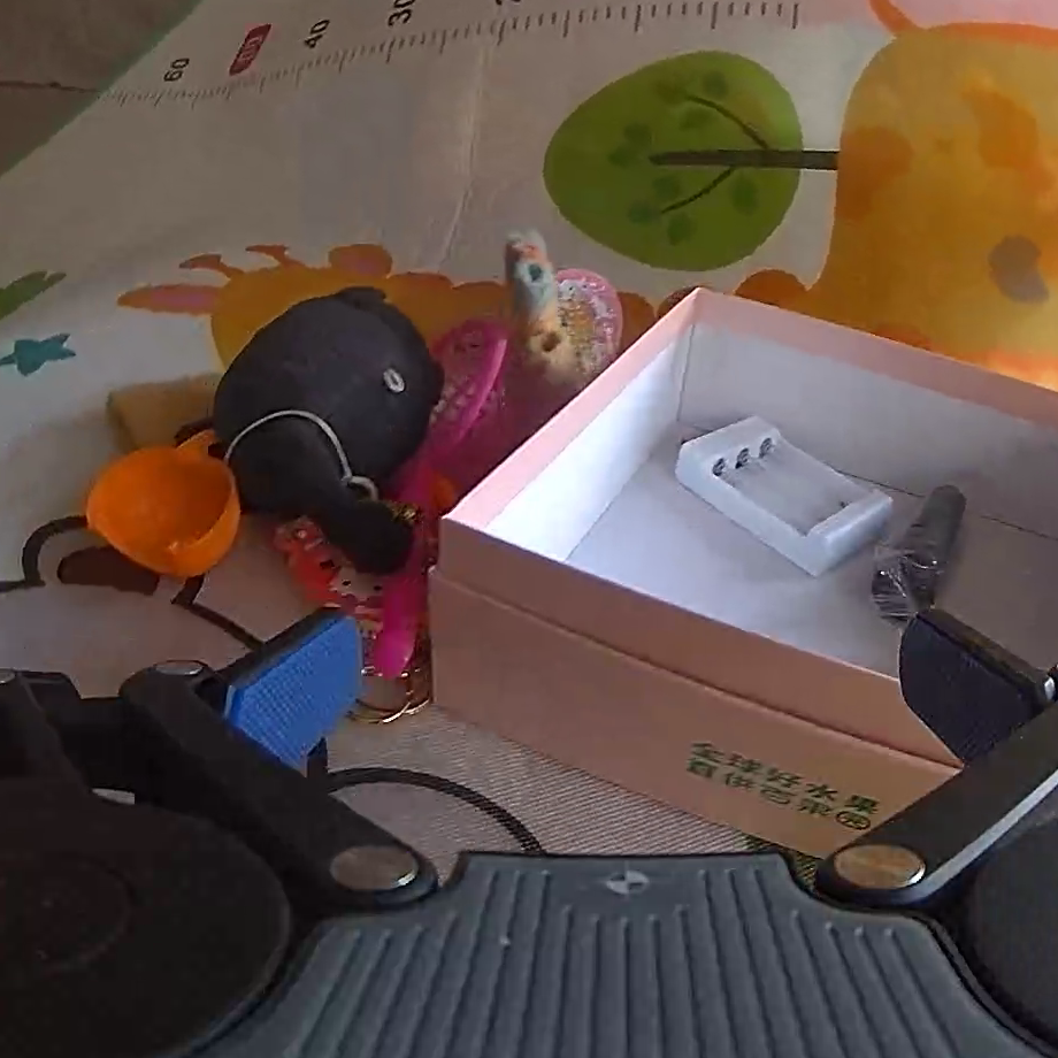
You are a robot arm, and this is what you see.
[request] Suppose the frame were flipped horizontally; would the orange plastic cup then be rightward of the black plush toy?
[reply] yes
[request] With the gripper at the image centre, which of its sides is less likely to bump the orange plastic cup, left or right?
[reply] right
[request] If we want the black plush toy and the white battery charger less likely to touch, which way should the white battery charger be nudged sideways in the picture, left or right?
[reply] right
